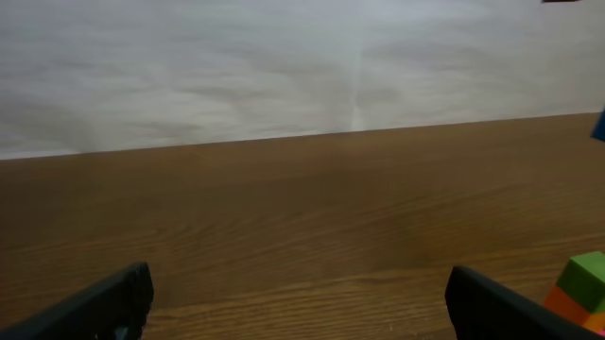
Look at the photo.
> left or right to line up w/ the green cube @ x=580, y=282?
right
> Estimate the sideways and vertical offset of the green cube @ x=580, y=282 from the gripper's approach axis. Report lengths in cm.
20.3 right, then 9.9 down
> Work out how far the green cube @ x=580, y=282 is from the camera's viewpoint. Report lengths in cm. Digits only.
22.3
